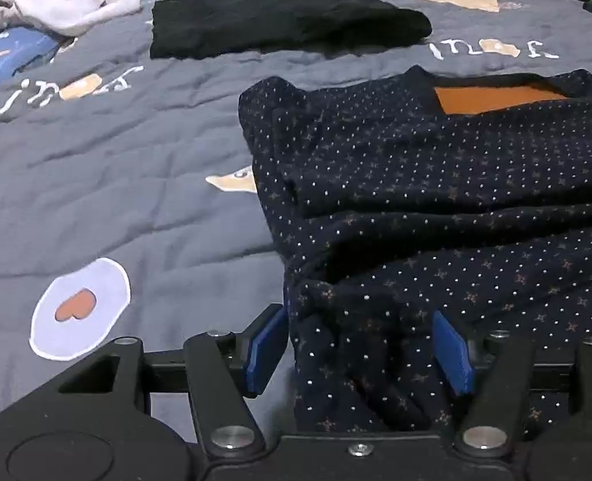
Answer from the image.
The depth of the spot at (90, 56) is 0.565 meters.
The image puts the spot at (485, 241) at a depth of 0.201 meters.
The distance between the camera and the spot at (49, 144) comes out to 0.364 meters.
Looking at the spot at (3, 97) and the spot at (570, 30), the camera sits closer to the spot at (3, 97).
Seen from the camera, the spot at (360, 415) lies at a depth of 0.146 meters.
